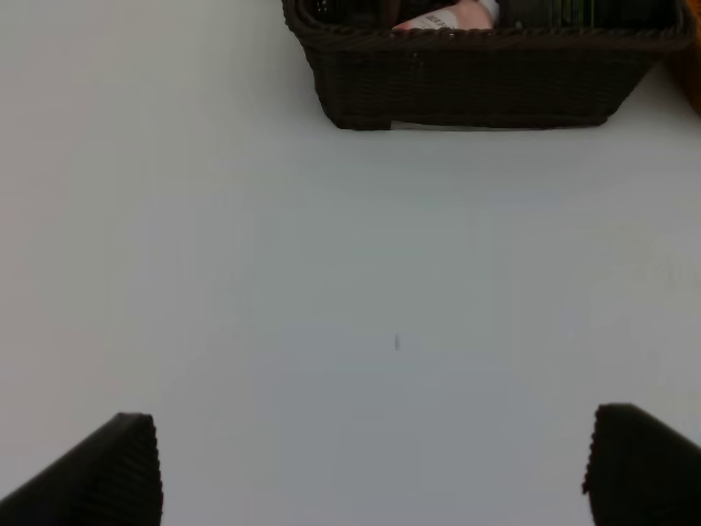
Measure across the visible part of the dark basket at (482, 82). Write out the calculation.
Physical size ≈ 24.3 cm
Edge pixels: (310, 64), (654, 64)
Size in the image = 654 − 310 = 344 px
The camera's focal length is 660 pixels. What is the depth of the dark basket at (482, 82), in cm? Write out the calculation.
Distance from the camera = focal length × physical size / size in the image = 660 × 24.3 / 344 = 46.6 cm
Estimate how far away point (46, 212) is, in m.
0.465
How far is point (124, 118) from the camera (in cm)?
52.3
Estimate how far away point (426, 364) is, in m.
0.411
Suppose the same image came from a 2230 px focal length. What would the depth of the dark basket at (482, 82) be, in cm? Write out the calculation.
Distance from the camera = focal length × physical size / size in the image = 2230 × 24.3 / 344 = 157.5 cm
